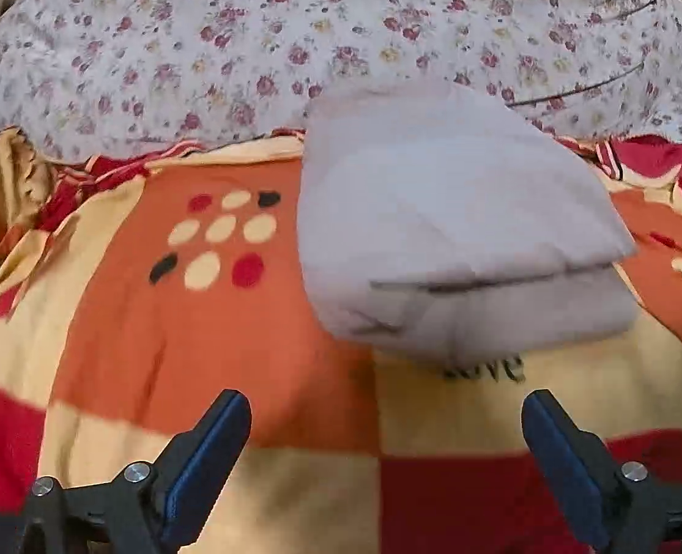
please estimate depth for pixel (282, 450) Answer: ~17.8 cm
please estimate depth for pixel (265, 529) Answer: ~15.0 cm
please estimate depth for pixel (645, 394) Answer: ~17.1 cm
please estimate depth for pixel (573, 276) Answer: ~20.5 cm
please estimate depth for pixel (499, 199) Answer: ~20.9 cm
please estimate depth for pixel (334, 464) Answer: ~17.2 cm
